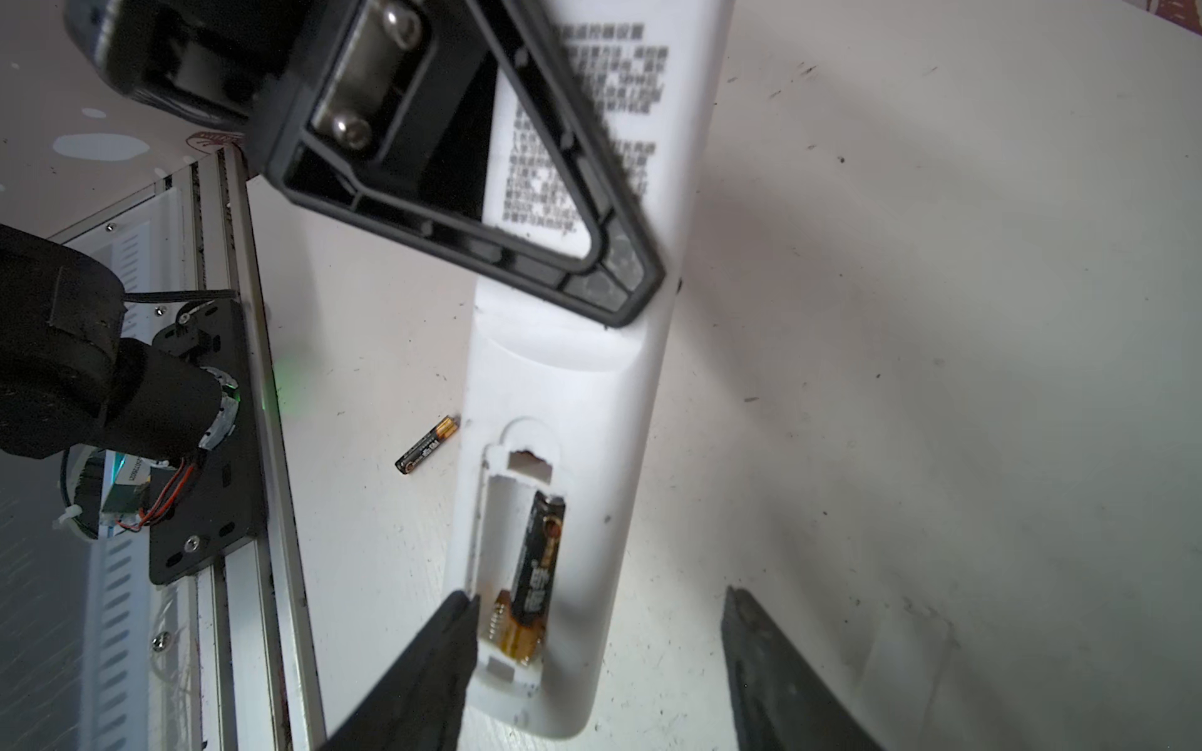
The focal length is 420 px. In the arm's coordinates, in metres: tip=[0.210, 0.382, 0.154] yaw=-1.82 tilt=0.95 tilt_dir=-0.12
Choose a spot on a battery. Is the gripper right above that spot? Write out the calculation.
Battery: pixel (444, 426)
Going straight down, the gripper lands at: (599, 609)
Error right in the picture ≈ -0.122 m
Error up in the picture ≈ 0.094 m
Picture right, in the arm's axes = (cos(yaw), sin(yaw)) = (cos(-1.82), sin(-1.82)) = (-0.247, -0.969)
Picture up, in the arm's axes = (-sin(yaw), cos(yaw)) = (0.969, -0.247)
Move = error right × picture right + error up × picture up = -0.122 × (-0.247, -0.969) + 0.094 × (0.969, -0.247) = (0.121, 0.095) m
New position = tip + move = (0.210, 0.382) + (0.121, 0.095) = (0.331, 0.477) m
Distance to move = √(0.121² + 0.095²) = 0.154 m
Lined up (within 0.02 m)? 0.154 ≥ 0.02, so no
